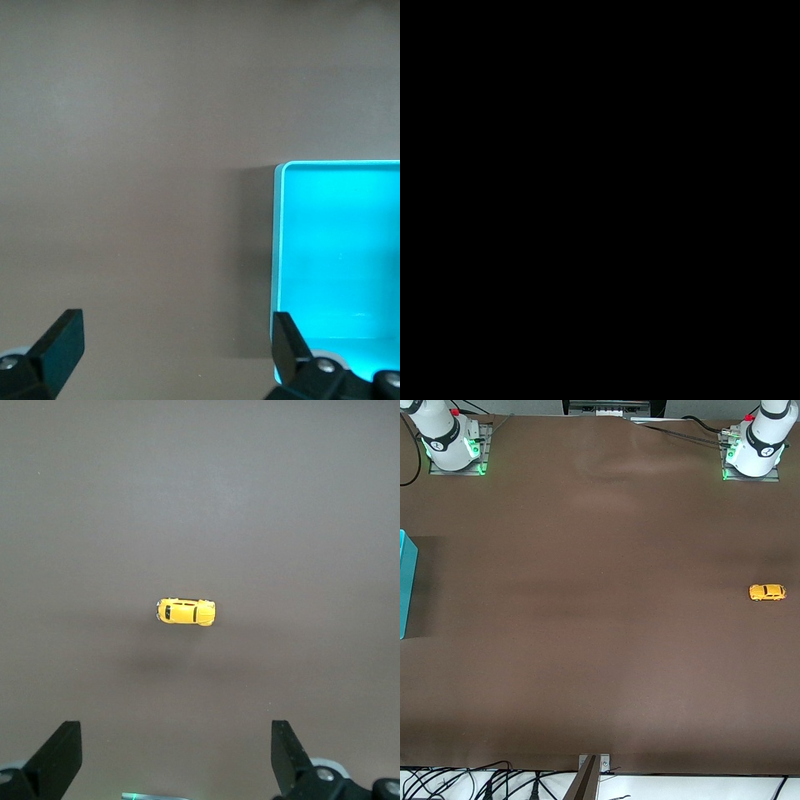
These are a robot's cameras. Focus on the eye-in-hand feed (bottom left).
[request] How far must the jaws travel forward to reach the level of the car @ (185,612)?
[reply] 0.425 meters
